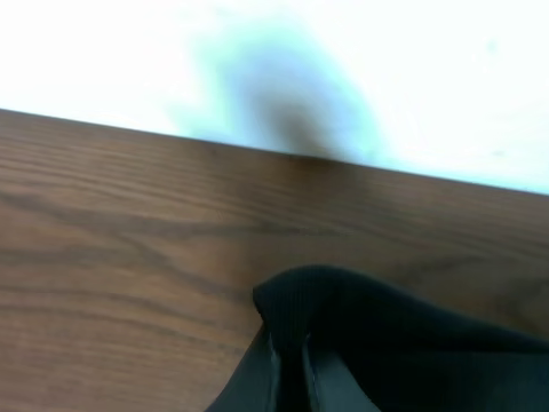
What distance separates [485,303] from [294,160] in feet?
0.61

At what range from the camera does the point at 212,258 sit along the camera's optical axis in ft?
0.93

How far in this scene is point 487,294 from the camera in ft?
0.89

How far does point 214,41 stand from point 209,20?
0.02m

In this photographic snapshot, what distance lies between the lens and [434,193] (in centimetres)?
30.8

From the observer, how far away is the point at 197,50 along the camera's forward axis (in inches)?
9.62

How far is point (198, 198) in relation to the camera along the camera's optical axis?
0.994ft

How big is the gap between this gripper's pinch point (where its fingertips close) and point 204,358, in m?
0.18

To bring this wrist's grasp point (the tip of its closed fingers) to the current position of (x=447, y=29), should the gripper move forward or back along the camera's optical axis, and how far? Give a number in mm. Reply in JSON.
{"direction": "forward", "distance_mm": 100}

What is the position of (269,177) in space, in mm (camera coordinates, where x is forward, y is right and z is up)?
(312, -4, 23)

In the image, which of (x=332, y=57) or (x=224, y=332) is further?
(x=224, y=332)

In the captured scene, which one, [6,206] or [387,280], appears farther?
[6,206]

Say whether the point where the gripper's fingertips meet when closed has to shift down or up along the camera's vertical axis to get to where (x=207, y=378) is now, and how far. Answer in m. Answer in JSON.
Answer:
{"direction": "down", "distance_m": 0.080}

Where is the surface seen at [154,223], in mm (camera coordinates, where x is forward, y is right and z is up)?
(293, -93, -14)

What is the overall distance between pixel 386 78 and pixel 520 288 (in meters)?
0.19

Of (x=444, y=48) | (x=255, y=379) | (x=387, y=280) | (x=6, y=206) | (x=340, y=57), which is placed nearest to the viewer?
(x=255, y=379)

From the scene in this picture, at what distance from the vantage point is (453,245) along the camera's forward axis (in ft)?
0.95

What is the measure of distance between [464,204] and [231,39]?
22.5cm

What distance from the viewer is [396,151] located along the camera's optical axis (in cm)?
29.7

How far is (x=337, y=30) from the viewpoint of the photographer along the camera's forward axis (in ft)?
0.69

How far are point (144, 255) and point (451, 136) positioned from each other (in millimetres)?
245

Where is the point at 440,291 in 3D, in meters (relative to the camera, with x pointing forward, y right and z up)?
(0.273, 0.125, -0.064)

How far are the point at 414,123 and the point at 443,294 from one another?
0.425 feet

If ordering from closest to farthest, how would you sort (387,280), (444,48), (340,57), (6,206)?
(444,48), (340,57), (387,280), (6,206)

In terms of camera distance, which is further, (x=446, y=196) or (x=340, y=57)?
(x=446, y=196)

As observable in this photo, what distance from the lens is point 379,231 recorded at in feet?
0.96

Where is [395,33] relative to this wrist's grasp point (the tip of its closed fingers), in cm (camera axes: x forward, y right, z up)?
(11.0, 6.4, 13.1)
